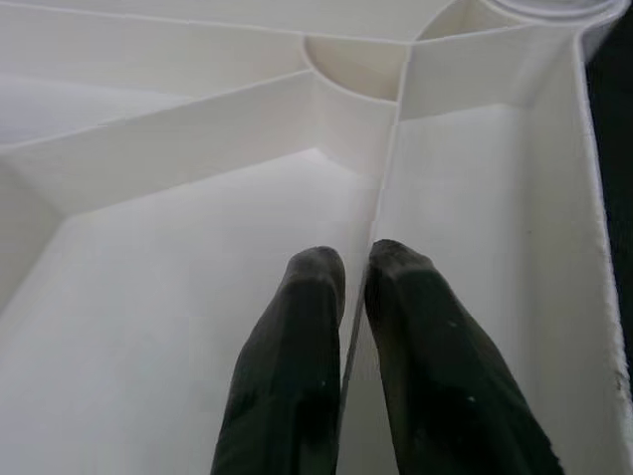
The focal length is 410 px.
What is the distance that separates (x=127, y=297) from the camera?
13.5cm

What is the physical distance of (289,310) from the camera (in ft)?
0.23

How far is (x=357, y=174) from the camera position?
0.510ft

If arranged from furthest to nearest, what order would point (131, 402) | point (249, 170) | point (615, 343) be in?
point (249, 170) → point (131, 402) → point (615, 343)

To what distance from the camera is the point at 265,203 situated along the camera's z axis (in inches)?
5.96

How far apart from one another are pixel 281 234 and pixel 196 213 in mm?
34

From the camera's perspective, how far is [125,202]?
0.513 feet

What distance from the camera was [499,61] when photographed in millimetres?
149

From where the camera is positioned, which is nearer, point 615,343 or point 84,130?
point 615,343

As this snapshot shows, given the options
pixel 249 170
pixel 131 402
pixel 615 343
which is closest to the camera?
pixel 615 343

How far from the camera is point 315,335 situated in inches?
2.56

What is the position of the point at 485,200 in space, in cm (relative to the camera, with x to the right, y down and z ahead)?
(6.0, -1.3, 14.2)

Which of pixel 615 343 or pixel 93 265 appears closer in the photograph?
pixel 615 343

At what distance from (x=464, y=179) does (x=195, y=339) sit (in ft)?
0.35

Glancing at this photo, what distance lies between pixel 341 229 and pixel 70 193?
0.349 feet

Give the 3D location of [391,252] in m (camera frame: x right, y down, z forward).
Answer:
(0.017, 0.003, 0.092)

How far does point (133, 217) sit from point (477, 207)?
0.13m

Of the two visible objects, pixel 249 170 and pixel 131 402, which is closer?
pixel 131 402

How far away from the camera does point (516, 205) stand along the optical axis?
0.14 metres

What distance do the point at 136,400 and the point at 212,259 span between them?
49 millimetres

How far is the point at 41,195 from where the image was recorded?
156 millimetres

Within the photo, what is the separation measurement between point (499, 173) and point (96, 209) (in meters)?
0.15

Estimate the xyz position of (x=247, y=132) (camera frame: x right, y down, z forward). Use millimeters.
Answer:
(-26, -39, 150)
